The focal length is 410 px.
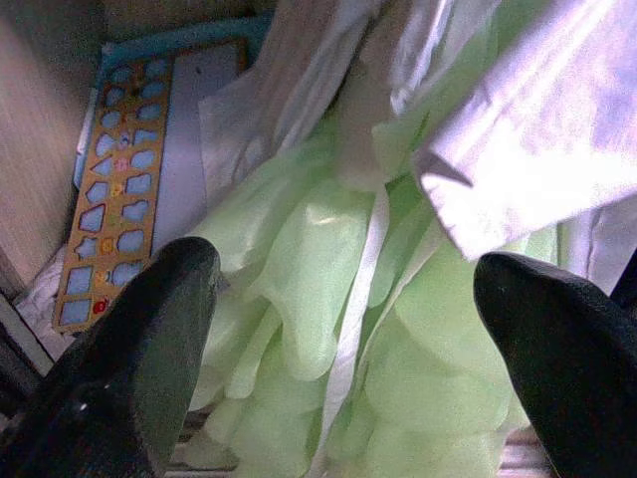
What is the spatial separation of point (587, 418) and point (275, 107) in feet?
1.117

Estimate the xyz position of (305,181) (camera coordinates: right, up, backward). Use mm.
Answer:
(-14, 43, -284)

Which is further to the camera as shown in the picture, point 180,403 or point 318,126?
point 318,126

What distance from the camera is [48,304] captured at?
404 mm

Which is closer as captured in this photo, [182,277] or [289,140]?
[182,277]

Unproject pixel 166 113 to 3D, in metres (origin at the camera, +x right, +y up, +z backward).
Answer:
(-0.192, 0.158, -0.486)

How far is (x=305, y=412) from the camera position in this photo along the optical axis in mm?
372

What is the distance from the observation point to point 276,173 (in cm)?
30.2

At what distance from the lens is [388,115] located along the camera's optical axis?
0.212m

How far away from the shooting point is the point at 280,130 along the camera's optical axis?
33.9cm

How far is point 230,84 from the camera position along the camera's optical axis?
48.4 cm

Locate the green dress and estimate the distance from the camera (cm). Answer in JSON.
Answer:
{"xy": [329, 299], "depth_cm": 27.7}

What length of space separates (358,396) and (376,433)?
4.1 cm

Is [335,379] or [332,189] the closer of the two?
[332,189]

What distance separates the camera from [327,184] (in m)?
0.273

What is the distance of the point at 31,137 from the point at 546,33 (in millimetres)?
431

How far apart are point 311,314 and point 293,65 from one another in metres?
0.199

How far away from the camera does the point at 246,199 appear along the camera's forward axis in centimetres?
29.8
